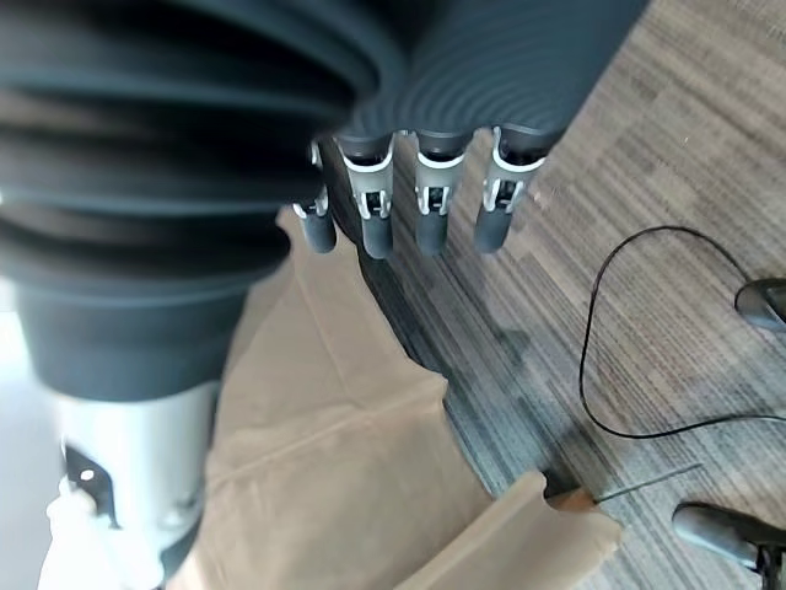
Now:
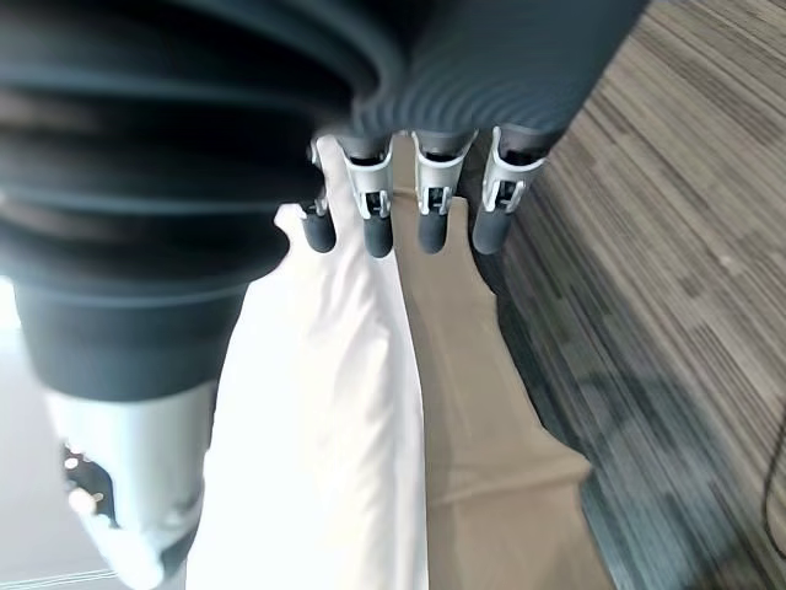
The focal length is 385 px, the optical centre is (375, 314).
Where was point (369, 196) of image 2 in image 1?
on the gripper
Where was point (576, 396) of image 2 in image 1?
[444, 332]
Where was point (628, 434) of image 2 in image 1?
[485, 356]
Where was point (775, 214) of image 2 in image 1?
[569, 153]
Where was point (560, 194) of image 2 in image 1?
[410, 153]
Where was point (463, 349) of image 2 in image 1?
[330, 300]
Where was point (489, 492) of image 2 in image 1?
[363, 419]
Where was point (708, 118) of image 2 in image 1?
hidden
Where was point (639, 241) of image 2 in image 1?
[475, 189]
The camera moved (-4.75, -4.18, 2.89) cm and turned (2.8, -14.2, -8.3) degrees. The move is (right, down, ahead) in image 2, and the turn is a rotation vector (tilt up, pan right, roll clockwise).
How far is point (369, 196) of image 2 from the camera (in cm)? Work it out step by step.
Match in image 1: it moves with the camera, so can't triangulate
Depth by eye ≈ 14.4 cm
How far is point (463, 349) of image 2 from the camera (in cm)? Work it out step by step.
Match in image 1: (330, 300)
Lens distortion: small
With the camera's turn undone = (330, 300) rotated by (-2.8, 14.2, 8.3) degrees = (427, 319)
Shift in x = 427 − 463 = -36 px
Pixels from centre = 427 − 375 = 52 px
Depth = (focal length × move right − pixels from centre × move ahead) / shift = (385 × (-4.75) − 52 × 2.89) / (-36) = (-1828.75 − 150.28) / (-36) = -1979.03 / (-36) = 55.0 cm
